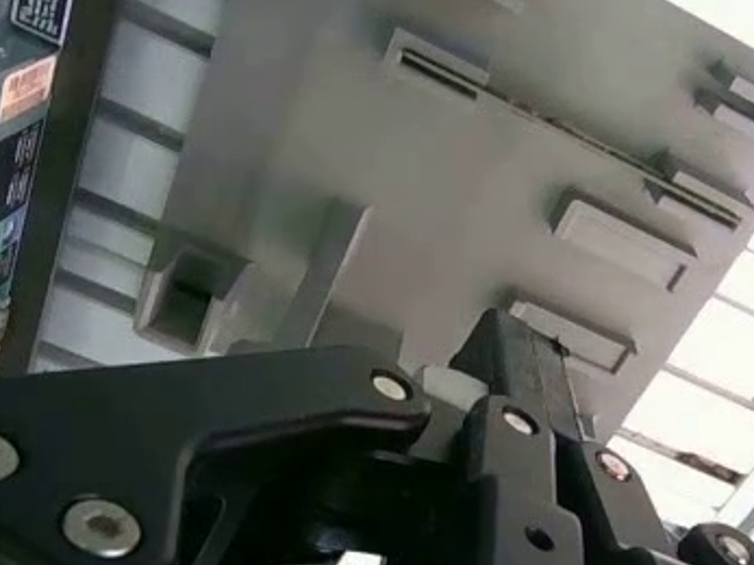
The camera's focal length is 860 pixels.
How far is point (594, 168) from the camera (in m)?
0.329
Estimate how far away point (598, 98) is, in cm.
31.6
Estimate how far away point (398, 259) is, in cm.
35.3
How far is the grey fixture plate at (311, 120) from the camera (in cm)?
33.1
